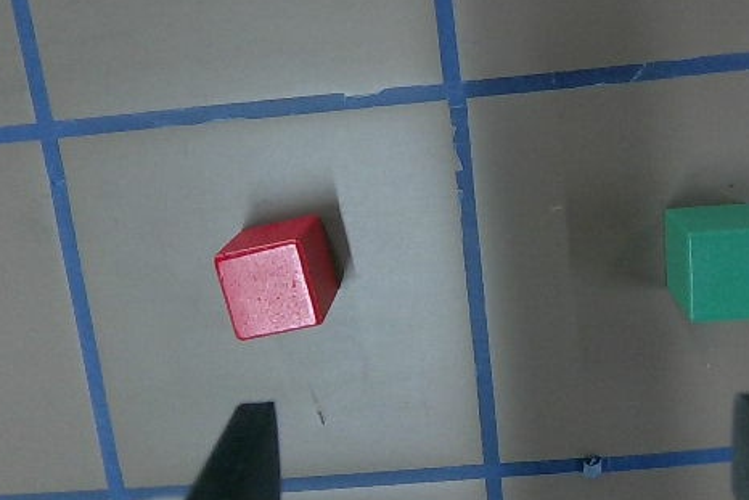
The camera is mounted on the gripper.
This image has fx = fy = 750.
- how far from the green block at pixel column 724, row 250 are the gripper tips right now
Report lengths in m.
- Approx. 0.258 metres
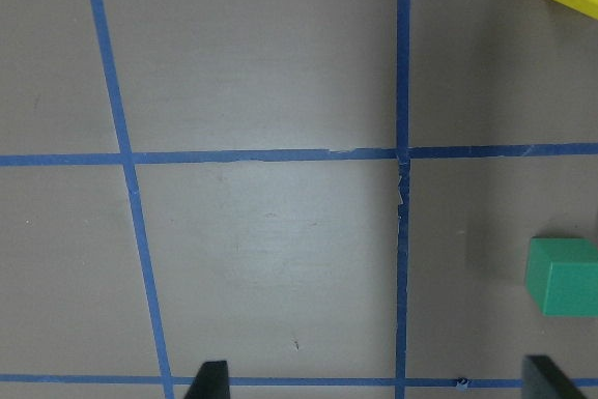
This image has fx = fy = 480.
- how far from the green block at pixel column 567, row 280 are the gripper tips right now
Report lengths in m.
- Approx. 0.284 metres
